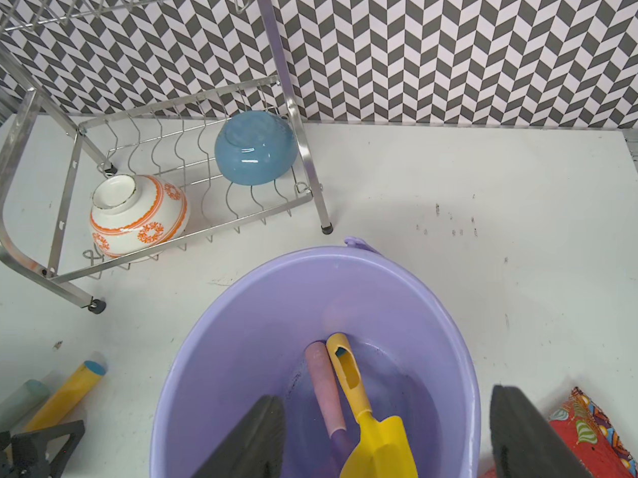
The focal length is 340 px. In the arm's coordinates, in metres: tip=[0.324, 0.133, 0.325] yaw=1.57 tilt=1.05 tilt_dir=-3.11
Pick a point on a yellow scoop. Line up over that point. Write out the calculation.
Yellow scoop: pixel (374, 444)
Going straight down, the gripper lands at: (385, 437)
Error right in the image ≈ -0.010 m
Error up in the image ≈ -0.005 m
Image right, in the arm's axes = (cos(yaw), sin(yaw)) = (cos(1.57), sin(1.57)) = (0.001, 1.000)
Image up, in the arm's axes = (-sin(yaw), cos(yaw)) = (-1.000, 0.001)
Move = error right × image right + error up × image up = -0.010 × (0.001, 1.000) + (-0.005) × (-1.000, 0.001) = (0.005, -0.010) m
New position = tip + move = (0.324, 0.133) + (0.005, -0.010) = (0.329, 0.123) m
Length of the move = √(0.005² + (-0.010)²) = 0.011 m
Lined up already (within 0.02 m)? 0.011 < 0.02, so yes
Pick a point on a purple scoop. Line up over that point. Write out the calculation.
Purple scoop: pixel (323, 391)
Going straight down, the gripper lands at: (385, 437)
Error right in the image ≈ -0.060 m
Error up in the image ≈ 0.036 m
Image right, in the arm's axes = (cos(yaw), sin(yaw)) = (cos(1.57), sin(1.57)) = (0.001, 1.000)
Image up, in the arm's axes = (-sin(yaw), cos(yaw)) = (-1.000, 0.001)
Move = error right × image right + error up × image up = -0.060 × (0.001, 1.000) + 0.036 × (-1.000, 0.001) = (-0.036, -0.060) m
New position = tip + move = (0.324, 0.133) + (-0.036, -0.060) = (0.288, 0.073) m
Length of the move = √((-0.036)² + (-0.060)²) = 0.070 m
Lined up already (within 0.02 m)? 0.070 ≥ 0.02, so no
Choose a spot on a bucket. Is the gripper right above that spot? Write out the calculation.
Bucket: pixel (223, 364)
Going straight down, the gripper lands at: (385, 437)
Error right in the image ≈ -0.124 m
Error up in the image ≈ 0.042 m
Image right, in the arm's axes = (cos(yaw), sin(yaw)) = (cos(1.57), sin(1.57)) = (0.001, 1.000)
Image up, in the arm's axes = (-sin(yaw), cos(yaw)) = (-1.000, 0.001)
Move = error right × image right + error up × image up = -0.124 × (0.001, 1.000) + 0.042 × (-1.000, 0.001) = (-0.042, -0.124) m
New position = tip + move = (0.324, 0.133) + (-0.042, -0.124) = (0.282, 0.009) m
Length of the move = √((-0.042)² + (-0.124)²) = 0.131 m
Lined up (within 0.02 m)? 0.131 ≥ 0.02, so no
